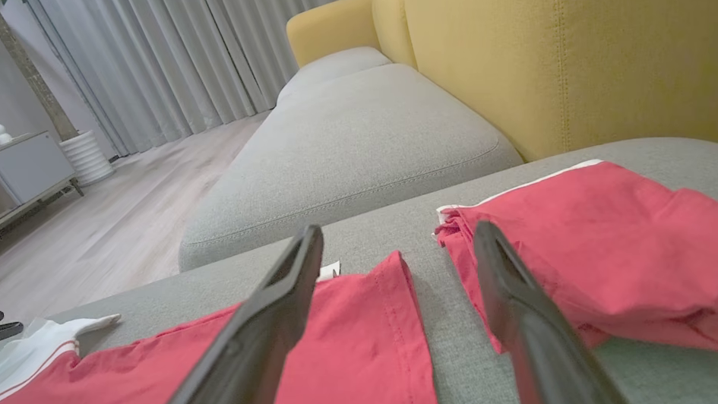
Please report the distance between the lens and point (714,378). In inches, please. Answer: Close to 5.6 inches.
For my depth test, please say which of point (697,36) and point (200,88) is the farther object. Answer: Point (200,88) is the more distant one.
What distance separates point (338,215) from point (200,88)? In inches, please. Answer: The distance is about 135.9 inches.
